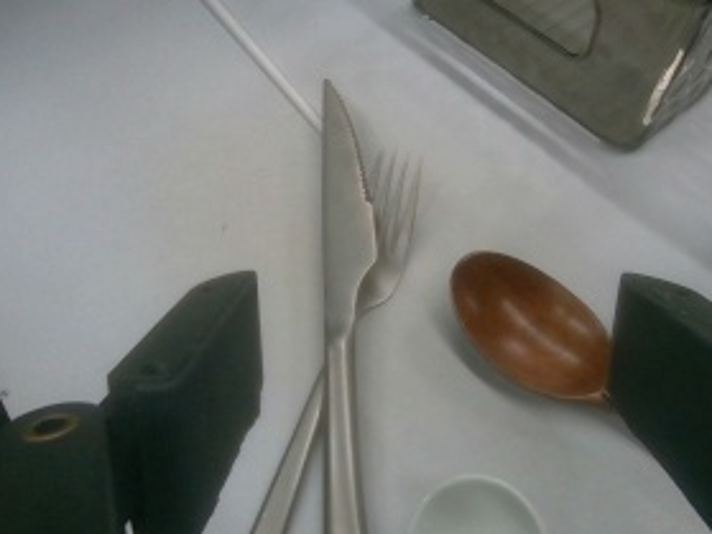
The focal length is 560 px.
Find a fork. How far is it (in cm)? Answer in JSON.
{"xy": [394, 203], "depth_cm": 24.0}
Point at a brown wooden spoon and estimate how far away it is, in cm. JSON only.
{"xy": [526, 328], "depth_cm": 19.0}
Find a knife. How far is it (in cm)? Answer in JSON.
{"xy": [345, 218], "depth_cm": 21.7}
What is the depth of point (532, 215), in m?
0.236
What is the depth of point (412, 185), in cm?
24.5
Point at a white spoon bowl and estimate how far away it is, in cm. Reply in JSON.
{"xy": [481, 530], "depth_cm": 16.3}
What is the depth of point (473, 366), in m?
0.203
